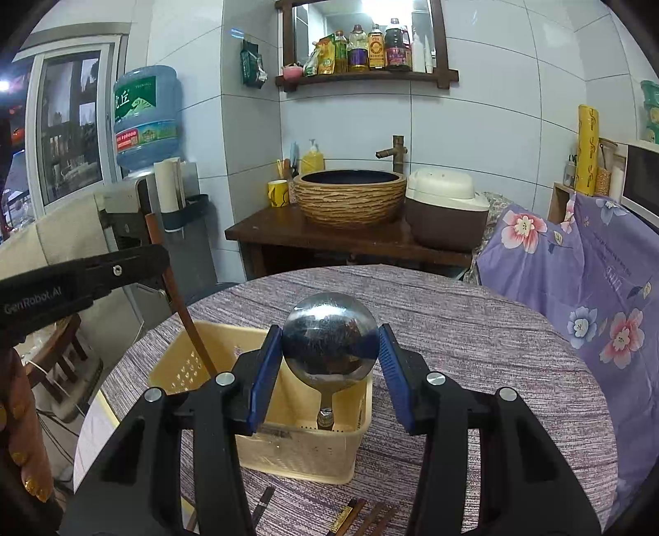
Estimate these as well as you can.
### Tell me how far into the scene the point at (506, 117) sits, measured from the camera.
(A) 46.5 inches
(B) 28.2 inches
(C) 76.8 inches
(B) 28.2 inches

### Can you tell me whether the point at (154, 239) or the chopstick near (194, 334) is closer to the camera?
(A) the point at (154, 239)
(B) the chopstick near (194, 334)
(A) the point at (154, 239)

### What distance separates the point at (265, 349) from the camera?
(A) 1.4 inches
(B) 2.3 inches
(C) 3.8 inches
(C) 3.8 inches

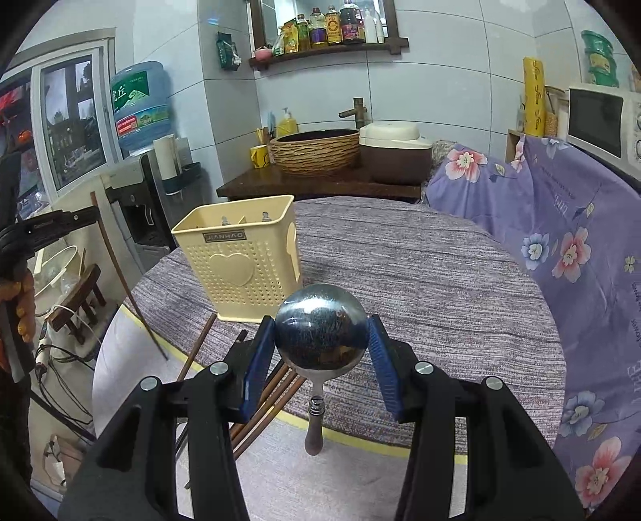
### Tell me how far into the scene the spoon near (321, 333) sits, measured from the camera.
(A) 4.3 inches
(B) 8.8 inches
(A) 4.3 inches

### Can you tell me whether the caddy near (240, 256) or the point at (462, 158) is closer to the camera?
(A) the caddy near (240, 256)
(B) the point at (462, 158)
(A) the caddy near (240, 256)

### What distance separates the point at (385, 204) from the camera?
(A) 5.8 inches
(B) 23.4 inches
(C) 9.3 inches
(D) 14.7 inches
(B) 23.4 inches

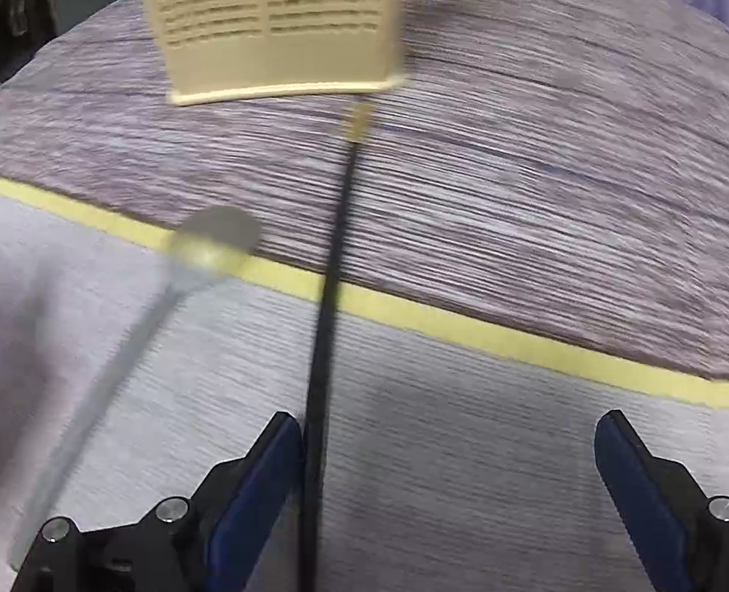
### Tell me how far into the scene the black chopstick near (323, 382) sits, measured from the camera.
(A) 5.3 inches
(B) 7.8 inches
(A) 5.3 inches

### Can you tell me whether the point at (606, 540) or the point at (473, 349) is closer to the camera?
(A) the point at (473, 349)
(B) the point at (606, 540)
(B) the point at (606, 540)

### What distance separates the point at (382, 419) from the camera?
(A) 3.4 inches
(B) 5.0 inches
(B) 5.0 inches

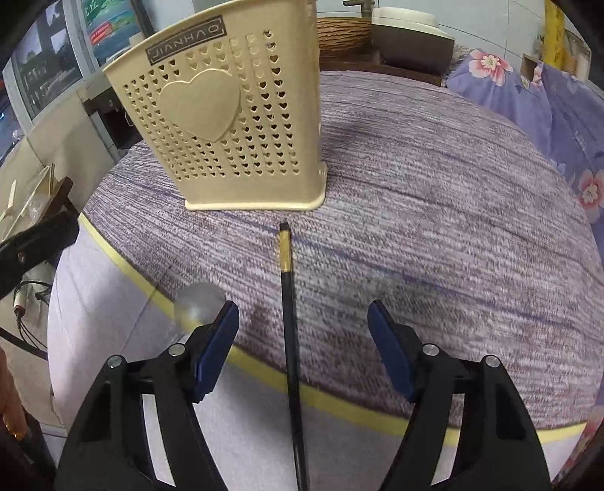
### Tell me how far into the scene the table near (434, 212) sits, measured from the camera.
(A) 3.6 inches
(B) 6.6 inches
(B) 6.6 inches

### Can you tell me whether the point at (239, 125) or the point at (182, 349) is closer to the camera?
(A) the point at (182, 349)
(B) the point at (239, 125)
(A) the point at (182, 349)

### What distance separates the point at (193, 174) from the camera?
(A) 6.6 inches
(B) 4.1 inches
(A) 6.6 inches

